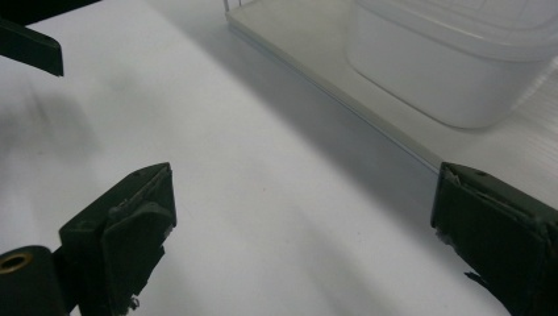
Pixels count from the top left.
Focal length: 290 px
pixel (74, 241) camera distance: 56 mm.
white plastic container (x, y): (454, 73)
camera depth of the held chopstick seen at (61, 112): Not in frame.
